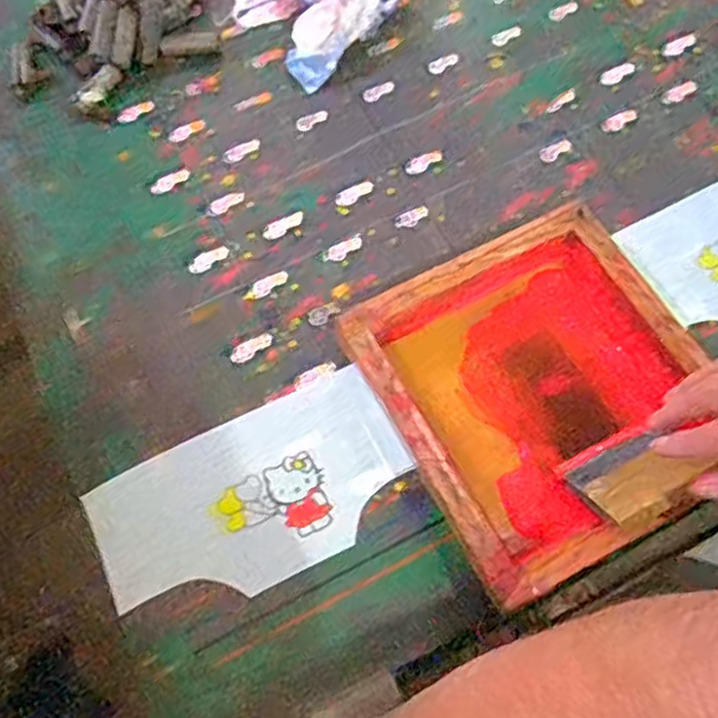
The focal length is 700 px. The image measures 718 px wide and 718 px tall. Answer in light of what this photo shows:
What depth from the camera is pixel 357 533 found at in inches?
21.68

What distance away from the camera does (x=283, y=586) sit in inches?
21.42

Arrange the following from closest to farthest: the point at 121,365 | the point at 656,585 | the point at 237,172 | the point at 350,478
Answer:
the point at 656,585 < the point at 350,478 < the point at 121,365 < the point at 237,172

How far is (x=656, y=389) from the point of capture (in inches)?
22.26

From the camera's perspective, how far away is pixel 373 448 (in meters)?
0.572

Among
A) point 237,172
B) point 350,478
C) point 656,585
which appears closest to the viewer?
point 656,585

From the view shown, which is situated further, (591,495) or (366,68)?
(366,68)

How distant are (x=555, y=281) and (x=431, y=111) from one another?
234mm

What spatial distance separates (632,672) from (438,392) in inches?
15.66

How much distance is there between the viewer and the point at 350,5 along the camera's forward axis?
0.715 m

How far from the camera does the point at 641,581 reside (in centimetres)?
49.0

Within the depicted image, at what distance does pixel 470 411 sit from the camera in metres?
0.585

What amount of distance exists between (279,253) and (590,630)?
48.5 centimetres

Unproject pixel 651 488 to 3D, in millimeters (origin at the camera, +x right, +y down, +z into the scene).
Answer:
(199, 88, 483)

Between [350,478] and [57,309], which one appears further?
[57,309]

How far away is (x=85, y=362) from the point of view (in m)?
0.629

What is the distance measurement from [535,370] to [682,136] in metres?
0.291

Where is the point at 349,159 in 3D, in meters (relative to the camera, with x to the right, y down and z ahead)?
(-0.010, -0.196, 0.683)

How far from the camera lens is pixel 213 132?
2.344 ft

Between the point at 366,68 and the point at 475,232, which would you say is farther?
the point at 366,68

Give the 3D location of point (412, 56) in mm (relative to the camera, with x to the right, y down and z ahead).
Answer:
(57, -324, 739)

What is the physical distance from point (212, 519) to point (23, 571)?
1145mm

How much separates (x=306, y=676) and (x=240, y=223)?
39.6cm
